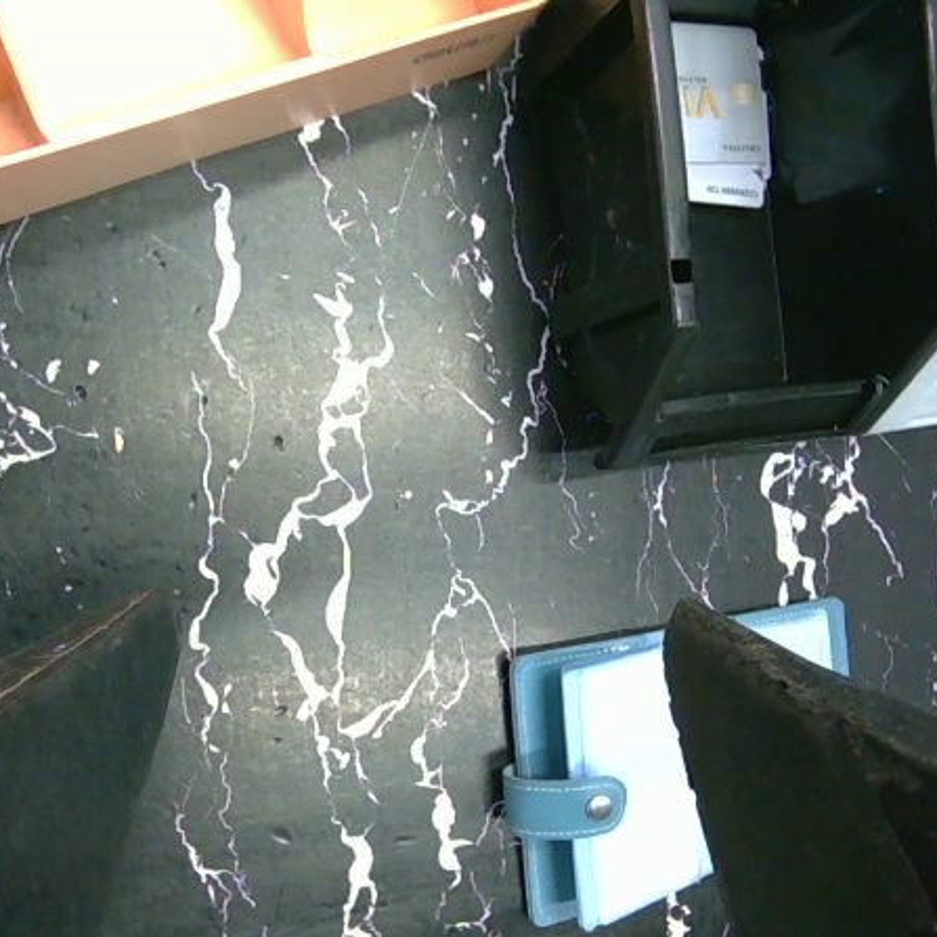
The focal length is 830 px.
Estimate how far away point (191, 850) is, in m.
0.271
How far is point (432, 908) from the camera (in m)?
0.299
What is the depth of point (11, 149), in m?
0.238
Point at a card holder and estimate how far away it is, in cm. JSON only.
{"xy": [560, 805], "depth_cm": 28.5}
